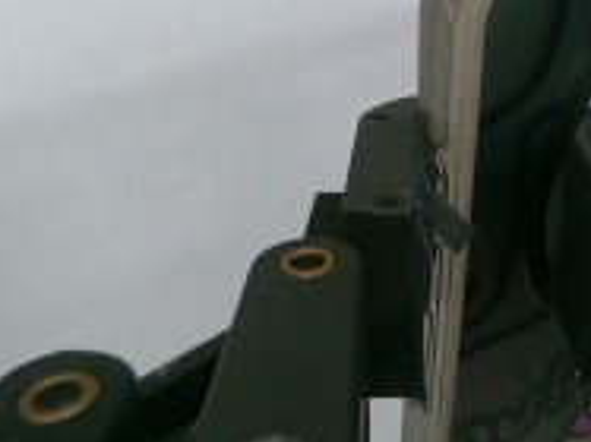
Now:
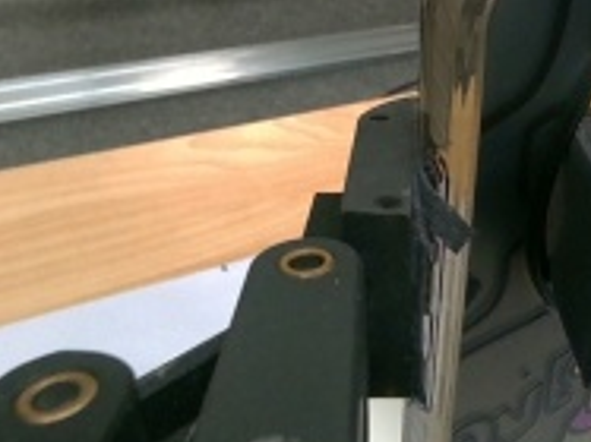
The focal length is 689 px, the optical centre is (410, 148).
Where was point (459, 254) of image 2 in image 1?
moved
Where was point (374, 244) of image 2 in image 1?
on the gripper
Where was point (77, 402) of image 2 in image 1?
on the gripper
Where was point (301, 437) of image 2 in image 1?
on the gripper
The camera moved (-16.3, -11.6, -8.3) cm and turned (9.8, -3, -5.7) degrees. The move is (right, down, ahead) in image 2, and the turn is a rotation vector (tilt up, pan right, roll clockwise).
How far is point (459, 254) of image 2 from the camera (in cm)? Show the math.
Match in image 1: it moved, so can't triangulate
Estimated depth ≈ 8.4 cm
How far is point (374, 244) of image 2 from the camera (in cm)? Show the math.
Match in image 1: it moves with the camera, so can't triangulate
Estimated depth ≈ 8.0 cm
